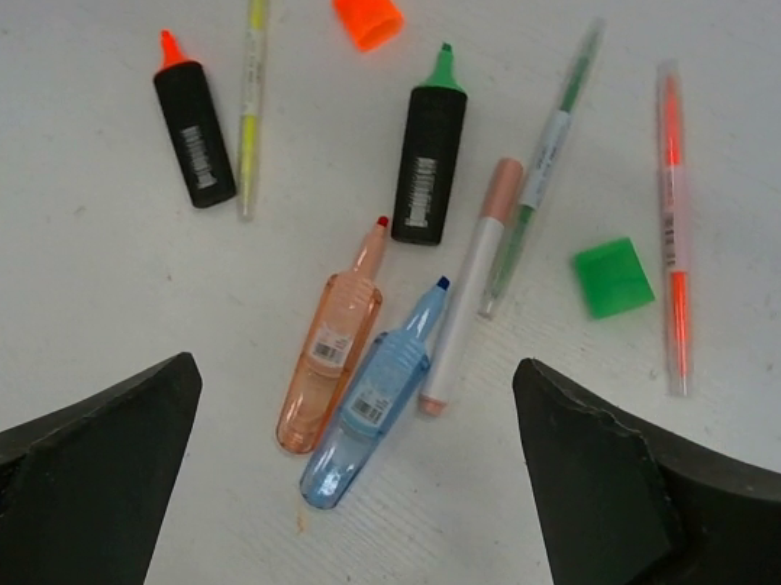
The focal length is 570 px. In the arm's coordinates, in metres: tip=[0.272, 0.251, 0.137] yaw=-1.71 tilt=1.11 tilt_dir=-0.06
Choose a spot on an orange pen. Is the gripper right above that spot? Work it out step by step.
Orange pen: pixel (675, 210)
Where the gripper would land: (403, 397)
Error right in the image ≈ 0.122 m
Error up in the image ≈ 0.081 m
Image right, in the arm's axes = (cos(yaw), sin(yaw)) = (cos(-1.71), sin(-1.71)) = (-0.139, -0.990)
Image up, in the arm's axes = (-sin(yaw), cos(yaw)) = (0.990, -0.139)
Move = error right × image right + error up × image up = 0.122 × (-0.139, -0.990) + 0.081 × (0.990, -0.139) = (0.063, -0.132) m
Goal = tip + move = (0.272, 0.251) + (0.063, -0.132) = (0.335, 0.119) m
Distance to move = √(0.063² + (-0.132)²) = 0.146 m
Lined up (within 0.02 m)? 0.146 ≥ 0.02, so no
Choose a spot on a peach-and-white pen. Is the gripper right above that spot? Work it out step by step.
Peach-and-white pen: pixel (441, 381)
Where the gripper would land: (403, 397)
Error right in the image ≈ 0.017 m
Error up in the image ≈ 0.007 m
Image right, in the arm's axes = (cos(yaw), sin(yaw)) = (cos(-1.71), sin(-1.71)) = (-0.139, -0.990)
Image up, in the arm's axes = (-sin(yaw), cos(yaw)) = (0.990, -0.139)
Move = error right × image right + error up × image up = 0.017 × (-0.139, -0.990) + 0.007 × (0.990, -0.139) = (0.005, -0.018) m
Goal = tip + move = (0.272, 0.251) + (0.005, -0.018) = (0.277, 0.233) m
Distance to move = √(0.005² + (-0.018)²) = 0.019 m
Lined up (within 0.02 m)? 0.019 < 0.02, so yes
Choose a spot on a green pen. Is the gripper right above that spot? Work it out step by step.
Green pen: pixel (560, 120)
Where the gripper would land: (403, 397)
Error right in the image ≈ 0.074 m
Error up in the image ≈ 0.127 m
Image right, in the arm's axes = (cos(yaw), sin(yaw)) = (cos(-1.71), sin(-1.71)) = (-0.139, -0.990)
Image up, in the arm's axes = (-sin(yaw), cos(yaw)) = (0.990, -0.139)
Move = error right × image right + error up × image up = 0.074 × (-0.139, -0.990) + 0.127 × (0.990, -0.139) = (0.115, -0.091) m
Goal = tip + move = (0.272, 0.251) + (0.115, -0.091) = (0.387, 0.160) m
Distance to move = √(0.115² + (-0.091)²) = 0.147 m
Lined up (within 0.02 m)? 0.147 ≥ 0.02, so no
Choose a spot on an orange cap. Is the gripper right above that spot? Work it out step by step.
Orange cap: pixel (370, 18)
Where the gripper would land: (403, 397)
Error right in the image ≈ -0.015 m
Error up in the image ≈ 0.186 m
Image right, in the arm's axes = (cos(yaw), sin(yaw)) = (cos(-1.71), sin(-1.71)) = (-0.139, -0.990)
Image up, in the arm's axes = (-sin(yaw), cos(yaw)) = (0.990, -0.139)
Move = error right × image right + error up × image up = -0.015 × (-0.139, -0.990) + 0.186 × (0.990, -0.139) = (0.186, -0.011) m
Goal = tip + move = (0.272, 0.251) + (0.186, -0.011) = (0.458, 0.240) m
Distance to move = √(0.186² + (-0.011)²) = 0.186 m
Lined up (within 0.02 m)? 0.186 ≥ 0.02, so no
